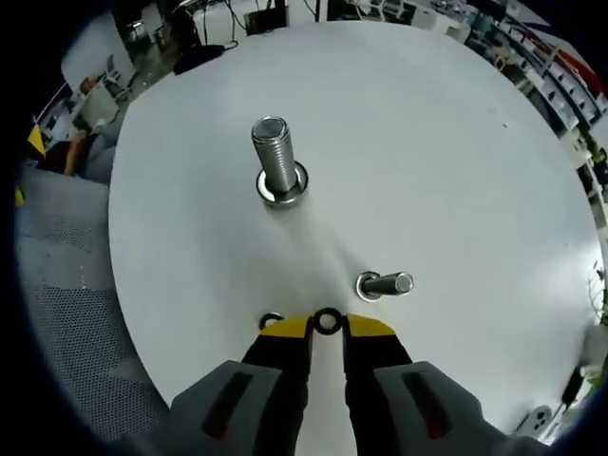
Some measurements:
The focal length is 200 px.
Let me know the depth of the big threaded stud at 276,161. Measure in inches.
Around 4.1 inches.

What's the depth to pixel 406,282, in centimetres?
I'd say 7.5 centimetres.

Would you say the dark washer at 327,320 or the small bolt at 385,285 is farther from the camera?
Looks like the dark washer.

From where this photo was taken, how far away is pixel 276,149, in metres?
About 0.094 metres from the camera.

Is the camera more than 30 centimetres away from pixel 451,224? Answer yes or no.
no

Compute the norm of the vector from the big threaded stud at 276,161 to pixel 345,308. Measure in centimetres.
I'd say 10.0 centimetres.

